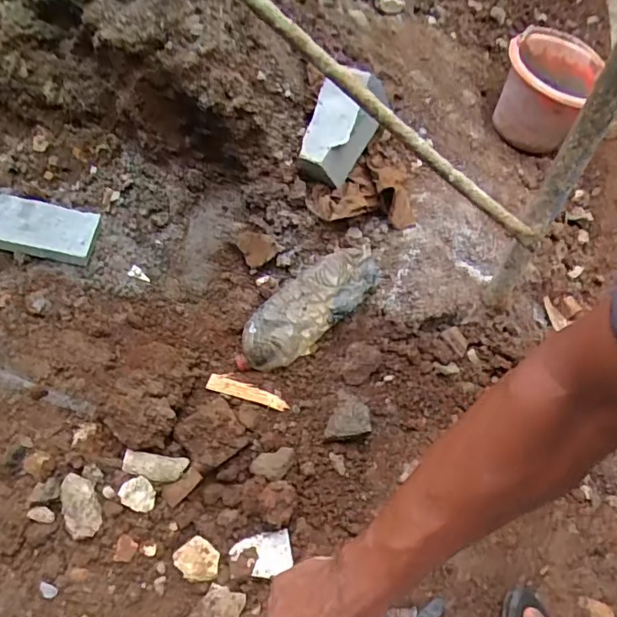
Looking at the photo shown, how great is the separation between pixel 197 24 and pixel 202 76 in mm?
119

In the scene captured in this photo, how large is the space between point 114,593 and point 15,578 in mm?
144

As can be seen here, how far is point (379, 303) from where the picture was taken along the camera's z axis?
1.023m

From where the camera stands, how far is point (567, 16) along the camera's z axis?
2059mm

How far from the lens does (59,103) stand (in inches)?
44.52

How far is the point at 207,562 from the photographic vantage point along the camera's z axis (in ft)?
2.572

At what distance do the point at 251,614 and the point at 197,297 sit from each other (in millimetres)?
559

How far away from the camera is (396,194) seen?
3.628ft

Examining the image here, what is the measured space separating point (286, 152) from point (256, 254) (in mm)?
278

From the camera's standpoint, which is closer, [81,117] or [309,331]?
[309,331]

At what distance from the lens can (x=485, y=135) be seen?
4.789 feet

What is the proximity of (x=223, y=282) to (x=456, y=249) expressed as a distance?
0.489 meters

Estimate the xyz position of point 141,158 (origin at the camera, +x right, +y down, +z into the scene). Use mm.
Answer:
(-357, -321, 1140)

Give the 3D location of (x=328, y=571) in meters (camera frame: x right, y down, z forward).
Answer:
(0.016, 0.207, 0.419)

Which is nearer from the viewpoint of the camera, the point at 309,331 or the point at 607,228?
the point at 309,331

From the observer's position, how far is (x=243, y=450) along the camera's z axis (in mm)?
867

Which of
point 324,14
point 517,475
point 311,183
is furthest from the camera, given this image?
point 324,14

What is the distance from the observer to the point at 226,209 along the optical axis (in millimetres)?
1162

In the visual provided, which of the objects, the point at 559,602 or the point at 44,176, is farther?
the point at 44,176

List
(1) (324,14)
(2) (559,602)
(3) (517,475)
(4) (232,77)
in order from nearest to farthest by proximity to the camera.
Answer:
1. (3) (517,475)
2. (2) (559,602)
3. (4) (232,77)
4. (1) (324,14)

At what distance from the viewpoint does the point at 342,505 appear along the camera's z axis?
838mm

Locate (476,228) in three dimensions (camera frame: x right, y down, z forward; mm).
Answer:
(364, -174, 1157)

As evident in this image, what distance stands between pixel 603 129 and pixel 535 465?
0.548m
